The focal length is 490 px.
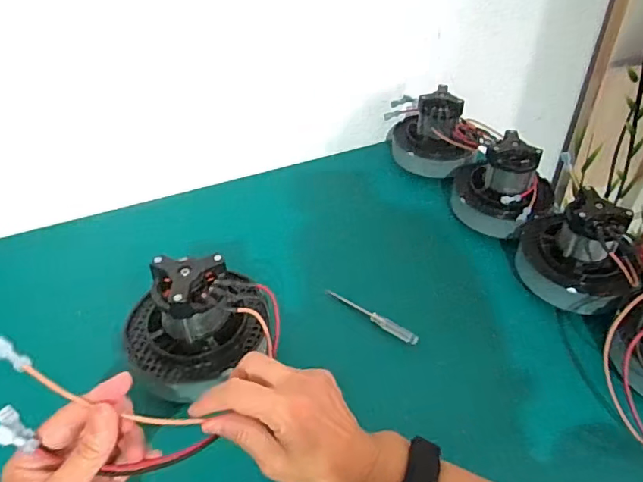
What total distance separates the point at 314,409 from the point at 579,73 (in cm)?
88.8

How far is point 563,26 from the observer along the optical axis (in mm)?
798

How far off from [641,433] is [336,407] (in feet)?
0.870

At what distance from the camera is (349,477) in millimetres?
334

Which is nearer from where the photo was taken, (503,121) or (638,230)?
(503,121)

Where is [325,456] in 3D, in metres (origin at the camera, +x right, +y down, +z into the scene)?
(0.004, 0.141, 0.332)

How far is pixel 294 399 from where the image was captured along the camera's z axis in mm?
337

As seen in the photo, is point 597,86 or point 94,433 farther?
point 597,86

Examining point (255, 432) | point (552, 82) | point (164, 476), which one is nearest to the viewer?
point (255, 432)

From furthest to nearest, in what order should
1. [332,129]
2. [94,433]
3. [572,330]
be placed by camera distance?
[332,129]
[572,330]
[94,433]

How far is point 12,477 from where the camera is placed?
0.316m

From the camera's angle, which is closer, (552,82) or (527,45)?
(527,45)

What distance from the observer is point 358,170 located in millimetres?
755

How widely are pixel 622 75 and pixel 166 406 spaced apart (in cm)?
94.3

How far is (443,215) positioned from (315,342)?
0.773 feet

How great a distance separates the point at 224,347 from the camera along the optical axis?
0.456 meters

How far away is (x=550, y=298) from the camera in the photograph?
0.523m

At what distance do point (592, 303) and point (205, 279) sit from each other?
394 millimetres

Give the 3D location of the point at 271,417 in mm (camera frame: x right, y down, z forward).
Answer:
(-31, 113, 329)

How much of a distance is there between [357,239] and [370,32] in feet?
1.050

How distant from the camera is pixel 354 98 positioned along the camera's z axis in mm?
760

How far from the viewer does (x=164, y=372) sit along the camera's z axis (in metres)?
0.442

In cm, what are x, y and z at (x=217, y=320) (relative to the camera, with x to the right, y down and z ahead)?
(-9.2, 7.2, 46.6)
